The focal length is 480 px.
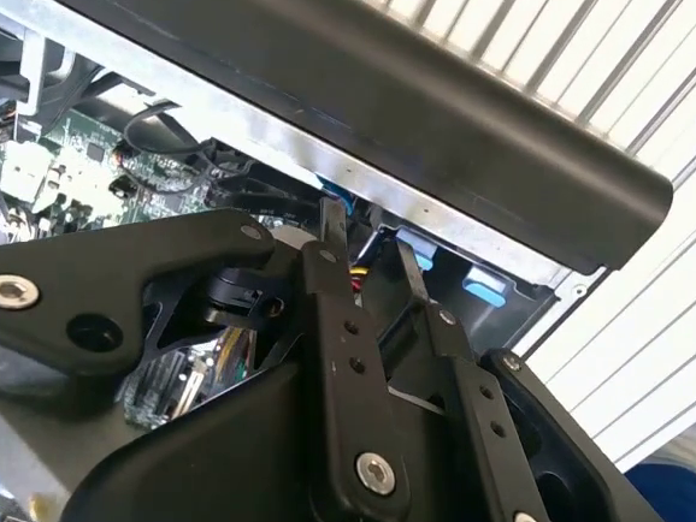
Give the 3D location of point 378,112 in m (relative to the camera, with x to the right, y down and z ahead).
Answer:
(0.009, -0.044, 0.141)

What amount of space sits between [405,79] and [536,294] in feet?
0.315

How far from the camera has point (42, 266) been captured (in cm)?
7.2

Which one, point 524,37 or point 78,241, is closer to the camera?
point 78,241

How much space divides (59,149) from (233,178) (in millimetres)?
125

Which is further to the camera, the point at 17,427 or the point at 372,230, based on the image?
the point at 372,230

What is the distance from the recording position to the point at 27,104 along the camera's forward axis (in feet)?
0.518

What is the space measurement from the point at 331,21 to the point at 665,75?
24.6 centimetres

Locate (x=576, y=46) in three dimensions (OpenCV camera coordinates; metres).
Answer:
(0.133, -0.125, 0.275)

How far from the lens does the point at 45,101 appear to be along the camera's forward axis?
16.6cm

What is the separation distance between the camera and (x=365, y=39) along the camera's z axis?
13.5 centimetres

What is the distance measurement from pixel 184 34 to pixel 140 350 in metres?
0.104

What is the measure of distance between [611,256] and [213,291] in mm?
127

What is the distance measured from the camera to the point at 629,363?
390 mm

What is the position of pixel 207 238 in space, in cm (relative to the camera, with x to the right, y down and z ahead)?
(-3.0, -0.5, 10.1)

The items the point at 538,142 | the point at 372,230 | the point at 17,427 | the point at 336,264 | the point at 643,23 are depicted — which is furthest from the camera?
the point at 643,23

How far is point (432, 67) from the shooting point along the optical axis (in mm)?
139

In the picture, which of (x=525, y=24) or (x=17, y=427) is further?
(x=525, y=24)

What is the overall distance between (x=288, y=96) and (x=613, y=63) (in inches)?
9.12

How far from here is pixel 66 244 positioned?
0.079 meters

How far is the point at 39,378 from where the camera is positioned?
0.062 metres

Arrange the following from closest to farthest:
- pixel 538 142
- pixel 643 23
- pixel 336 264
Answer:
pixel 336 264 < pixel 538 142 < pixel 643 23

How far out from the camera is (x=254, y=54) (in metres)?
0.136
